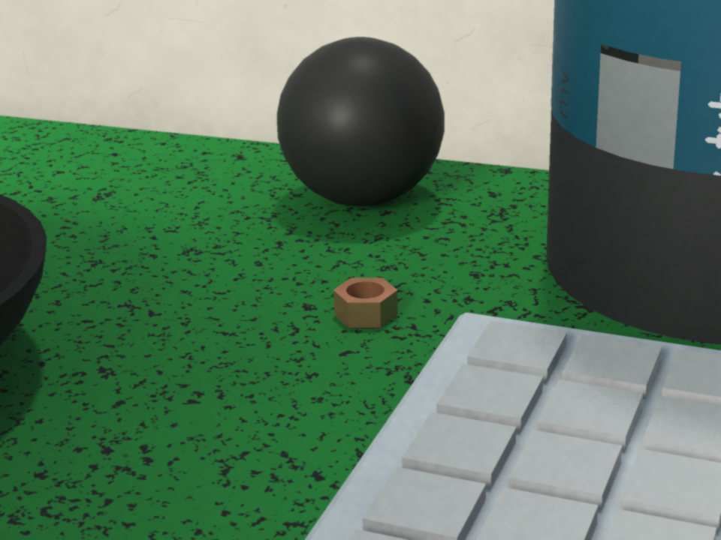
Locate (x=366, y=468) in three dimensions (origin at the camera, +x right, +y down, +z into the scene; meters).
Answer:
(0.001, 0.035, 0.249)

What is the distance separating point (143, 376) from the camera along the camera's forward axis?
1.011 ft

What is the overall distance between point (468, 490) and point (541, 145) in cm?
56.4

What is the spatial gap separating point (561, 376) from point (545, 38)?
507 millimetres

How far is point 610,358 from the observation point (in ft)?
0.91

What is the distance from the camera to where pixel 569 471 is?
0.24 meters

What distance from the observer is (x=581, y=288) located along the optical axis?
333 mm

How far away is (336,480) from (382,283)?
72 millimetres

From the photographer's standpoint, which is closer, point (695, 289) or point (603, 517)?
point (603, 517)

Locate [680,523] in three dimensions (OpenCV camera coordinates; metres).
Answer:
(0.051, 0.040, 0.226)

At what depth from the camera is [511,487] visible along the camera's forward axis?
0.788 ft

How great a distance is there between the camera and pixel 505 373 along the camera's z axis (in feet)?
0.89

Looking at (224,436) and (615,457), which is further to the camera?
(224,436)

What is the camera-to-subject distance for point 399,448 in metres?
0.25

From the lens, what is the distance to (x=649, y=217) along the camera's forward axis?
0.31 metres

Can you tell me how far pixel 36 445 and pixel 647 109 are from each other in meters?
0.14
